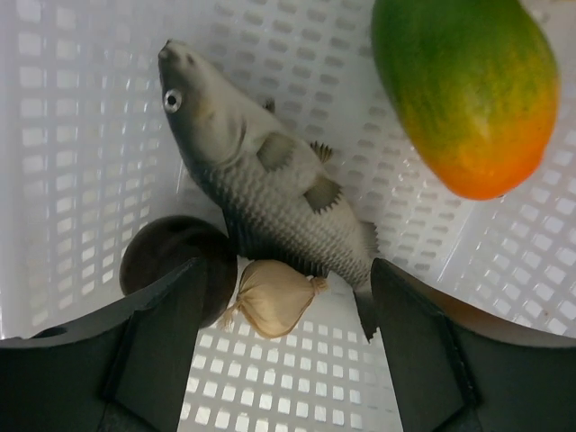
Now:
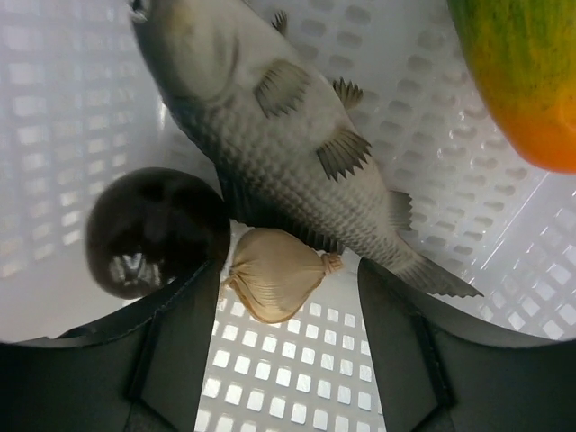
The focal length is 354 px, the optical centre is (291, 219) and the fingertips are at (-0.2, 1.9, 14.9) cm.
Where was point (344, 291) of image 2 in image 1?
[330, 309]
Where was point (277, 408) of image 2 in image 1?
[284, 406]
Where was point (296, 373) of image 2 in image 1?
[297, 377]
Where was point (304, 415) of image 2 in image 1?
[306, 410]
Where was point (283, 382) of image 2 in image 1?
[287, 386]
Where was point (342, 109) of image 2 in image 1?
[319, 163]
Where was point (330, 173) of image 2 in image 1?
[315, 209]
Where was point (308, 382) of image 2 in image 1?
[307, 385]
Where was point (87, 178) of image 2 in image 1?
[122, 227]
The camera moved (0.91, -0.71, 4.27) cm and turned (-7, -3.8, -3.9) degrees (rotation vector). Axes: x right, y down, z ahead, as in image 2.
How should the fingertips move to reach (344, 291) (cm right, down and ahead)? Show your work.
Match in image 1: (330, 309)
Lens distortion: small
With the camera's turn undone = (330, 309) rotated by (7, 3.8, 3.9) degrees = (348, 268)
Parallax in y = 268 - 291 = -23 px
Pixels from centre = 268 - 219 = 49 px
Depth = (focal length * move down - pixels from centre * move ahead) / parallax = (354 * (-0.71) - 49 * 4.27) / (-23) = (-251.34 - 209.23) / (-23) = -460.57 / (-23) = 20.0 cm
Right of the camera = (x - centre x) * depth / focal length = (344 - 291) * 20.0 / 354 = 3.0 cm
Down from the camera = (y - centre y) * depth / focal length = (291 - 219) * 20.0 / 354 = 4.1 cm
From the fingertips = (right, down, depth) - fingertips = (3.0, 4.1, 20.0) - (-0.2, 1.9, 14.9) = (3.2, 2.2, 5.1) cm
If I closed now, would that point be between the fingertips? no
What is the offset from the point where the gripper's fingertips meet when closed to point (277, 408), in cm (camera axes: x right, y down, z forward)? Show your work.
Match in image 1: (284, 406)
Lens distortion: small
With the camera's turn undone = (284, 406) rotated by (7, 3.8, 3.9) degrees = (297, 354)
Parallax in y = 354 - 408 = -54 px
Pixels from centre = 354 - 219 = 135 px
Depth = (focal length * move down - pixels from centre * move ahead) / parallax = (354 * (-0.71) - 135 * 4.27) / (-54) = (-251.34 - 576.45) / (-54) = -827.79 / (-54) = 15.3 cm
Right of the camera = (x - centre x) * depth / focal length = (277 - 291) * 15.3 / 354 = -0.6 cm
Down from the camera = (y - centre y) * depth / focal length = (408 - 219) * 15.3 / 354 = 8.2 cm
From the fingertips = (right, down, depth) - fingertips = (-0.6, 8.2, 15.3) - (-0.2, 1.9, 14.9) = (-0.4, 6.3, 0.4) cm
If I closed now, would that point be between the fingertips? no
